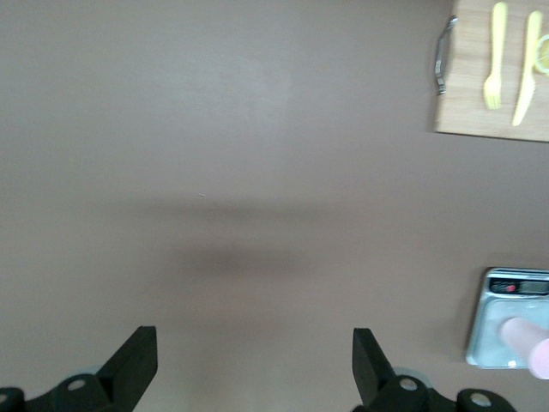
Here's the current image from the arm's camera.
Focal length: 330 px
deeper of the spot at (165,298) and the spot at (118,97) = spot at (165,298)
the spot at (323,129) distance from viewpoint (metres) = 0.54
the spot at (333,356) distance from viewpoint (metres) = 0.64
